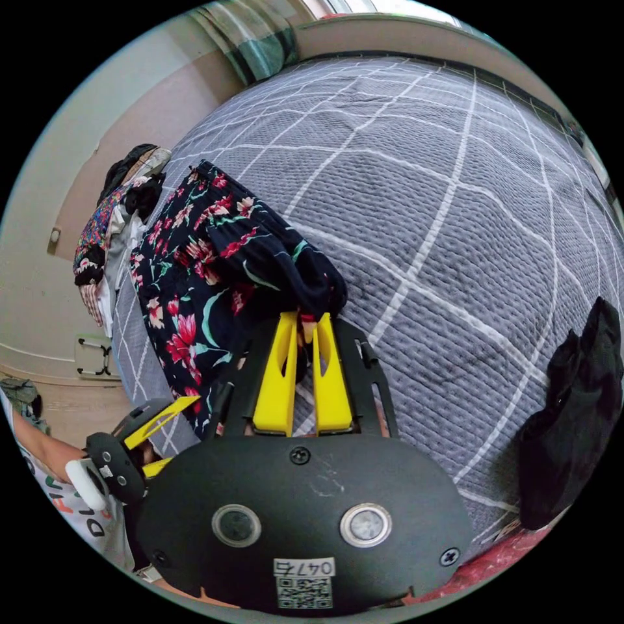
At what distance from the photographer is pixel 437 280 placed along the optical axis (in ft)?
0.449

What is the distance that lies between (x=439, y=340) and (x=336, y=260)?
0.115 meters

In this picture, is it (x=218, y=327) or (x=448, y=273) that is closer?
(x=448, y=273)

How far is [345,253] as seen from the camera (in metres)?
0.166

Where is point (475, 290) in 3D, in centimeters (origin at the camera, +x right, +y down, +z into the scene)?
(14.4, -2.3, 12.5)

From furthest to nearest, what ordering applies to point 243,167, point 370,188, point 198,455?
point 243,167 > point 370,188 > point 198,455

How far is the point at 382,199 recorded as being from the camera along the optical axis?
0.170 meters

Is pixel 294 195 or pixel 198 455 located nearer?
pixel 198 455

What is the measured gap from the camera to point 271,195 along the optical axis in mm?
216

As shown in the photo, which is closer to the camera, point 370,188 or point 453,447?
point 453,447

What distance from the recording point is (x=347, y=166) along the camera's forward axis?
0.195 metres

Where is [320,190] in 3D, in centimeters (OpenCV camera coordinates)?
(0.7, -15.5, 19.5)

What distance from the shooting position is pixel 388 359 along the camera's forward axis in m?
0.136

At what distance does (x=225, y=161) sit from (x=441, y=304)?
1.594 ft

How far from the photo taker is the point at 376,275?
0.504 ft

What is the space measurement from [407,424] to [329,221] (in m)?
0.205

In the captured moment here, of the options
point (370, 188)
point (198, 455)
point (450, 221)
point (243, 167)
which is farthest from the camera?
point (243, 167)

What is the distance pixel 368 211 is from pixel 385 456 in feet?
0.664

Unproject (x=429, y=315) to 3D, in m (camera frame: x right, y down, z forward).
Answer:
(0.095, -0.001, 0.133)

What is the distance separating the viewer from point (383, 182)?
17.5cm

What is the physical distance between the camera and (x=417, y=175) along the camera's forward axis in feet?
0.542

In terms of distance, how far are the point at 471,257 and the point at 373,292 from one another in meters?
0.108

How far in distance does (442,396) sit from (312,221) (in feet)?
0.689
